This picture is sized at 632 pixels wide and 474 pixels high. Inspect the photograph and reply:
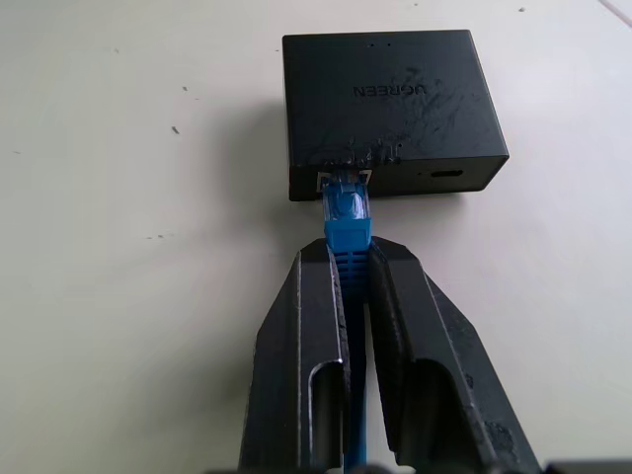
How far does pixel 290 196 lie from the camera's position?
0.106 m

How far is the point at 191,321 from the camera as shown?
0.324 ft

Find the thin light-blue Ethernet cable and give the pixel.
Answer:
(346, 209)

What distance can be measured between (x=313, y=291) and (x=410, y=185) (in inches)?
1.97

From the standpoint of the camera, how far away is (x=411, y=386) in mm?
62

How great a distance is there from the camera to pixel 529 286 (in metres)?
0.106

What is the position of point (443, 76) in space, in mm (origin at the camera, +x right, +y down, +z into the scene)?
(35, -43, 103)

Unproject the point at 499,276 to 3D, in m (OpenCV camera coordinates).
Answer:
(0.052, 0.011, 0.107)

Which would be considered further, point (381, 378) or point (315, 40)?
point (315, 40)

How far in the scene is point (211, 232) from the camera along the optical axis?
0.109 meters

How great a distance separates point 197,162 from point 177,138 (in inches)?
0.46

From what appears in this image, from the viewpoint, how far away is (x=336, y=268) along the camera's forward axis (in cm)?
8.6

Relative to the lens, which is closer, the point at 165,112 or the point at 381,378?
the point at 381,378

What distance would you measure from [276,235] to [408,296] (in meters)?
0.049

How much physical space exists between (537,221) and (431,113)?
0.048 meters

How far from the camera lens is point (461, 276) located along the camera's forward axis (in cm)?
10.8

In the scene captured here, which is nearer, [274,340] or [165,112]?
[274,340]

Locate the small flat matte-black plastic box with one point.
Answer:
(390, 94)

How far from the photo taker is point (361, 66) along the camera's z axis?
4.09 inches
